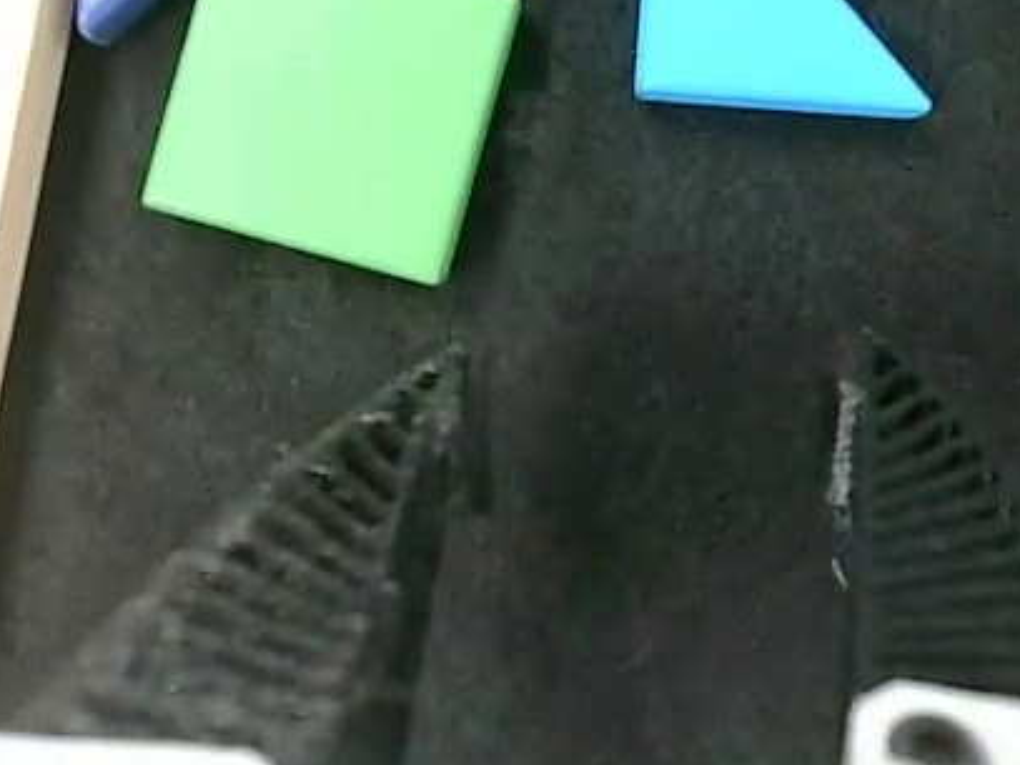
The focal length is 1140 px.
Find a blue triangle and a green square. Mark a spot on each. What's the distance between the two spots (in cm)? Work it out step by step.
Blue triangle: at (745, 23), depth ≈ 13.4 cm
Green square: at (332, 99), depth ≈ 13.7 cm
Gap across the image ≈ 5.0 cm
Depth gap = 13.7 − 13.4 = 0.3 cm
Distance = √(gap across the image² + depth gap²) = √(5.0² + 0.3²) = 5.0 cm
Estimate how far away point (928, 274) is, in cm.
14.3
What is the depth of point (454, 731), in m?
0.143
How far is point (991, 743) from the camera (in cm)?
7.6
